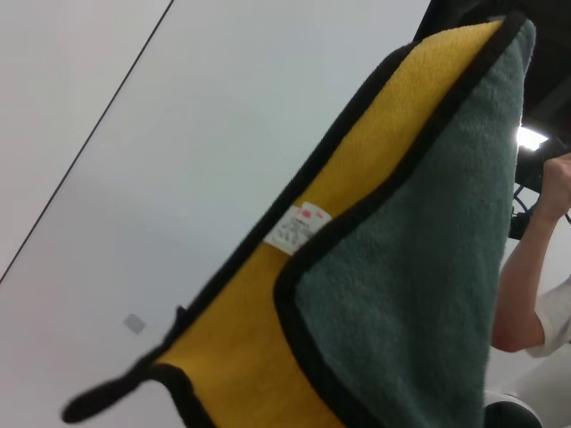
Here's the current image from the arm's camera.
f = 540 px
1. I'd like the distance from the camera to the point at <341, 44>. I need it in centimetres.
90.7 cm
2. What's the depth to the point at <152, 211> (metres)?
0.805 m
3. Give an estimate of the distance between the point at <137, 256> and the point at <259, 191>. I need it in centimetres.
20.6 cm
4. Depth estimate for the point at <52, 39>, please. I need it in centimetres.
60.8 cm
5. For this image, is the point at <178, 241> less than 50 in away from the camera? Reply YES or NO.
YES
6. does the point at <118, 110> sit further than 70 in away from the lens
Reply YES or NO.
NO
